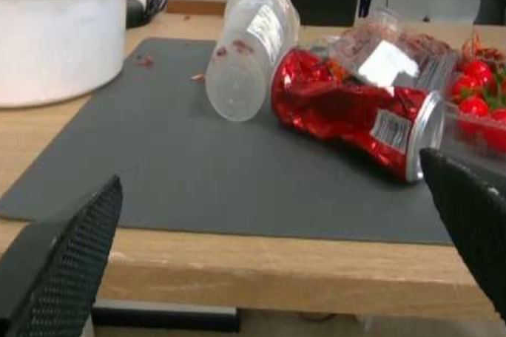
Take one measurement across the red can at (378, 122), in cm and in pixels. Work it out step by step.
True size ~ 13.9 cm
Edge pixels: (271, 89), (440, 142)
Size in the image = sqrt((440 - 271)**2 + (142 - 89)**2) = 177 px
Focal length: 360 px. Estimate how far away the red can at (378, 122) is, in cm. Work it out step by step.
Distance = focal length * true size / size in the image = 360 * 13.9 / 177 = 28.3 cm
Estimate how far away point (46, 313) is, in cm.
7.4
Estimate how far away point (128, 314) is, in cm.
114.5
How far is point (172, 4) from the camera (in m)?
0.76
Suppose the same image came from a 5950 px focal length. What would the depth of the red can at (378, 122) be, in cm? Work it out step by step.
Distance = focal length * true size / size in the image = 5950 * 13.9 / 177 = 467.3 cm
